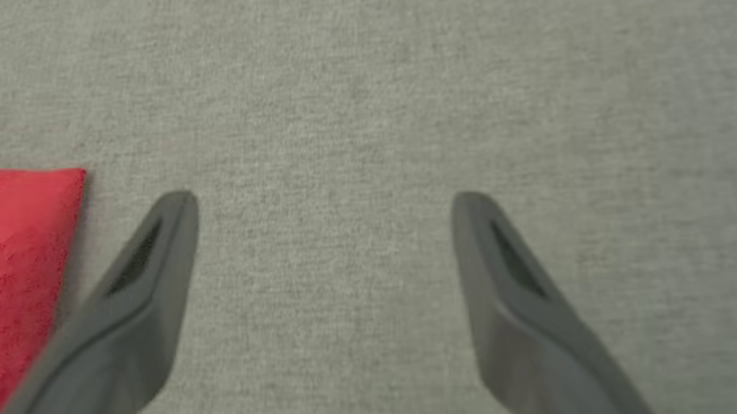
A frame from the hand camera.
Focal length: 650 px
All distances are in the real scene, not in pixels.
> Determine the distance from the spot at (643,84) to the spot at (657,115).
1.1 cm.
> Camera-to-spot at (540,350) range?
8.2 cm.
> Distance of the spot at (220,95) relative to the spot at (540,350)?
16.5 cm.
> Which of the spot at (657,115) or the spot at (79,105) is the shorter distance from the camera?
The spot at (657,115).
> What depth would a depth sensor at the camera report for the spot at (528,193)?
18.4 cm.
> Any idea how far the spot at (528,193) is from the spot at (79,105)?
16.3 cm.
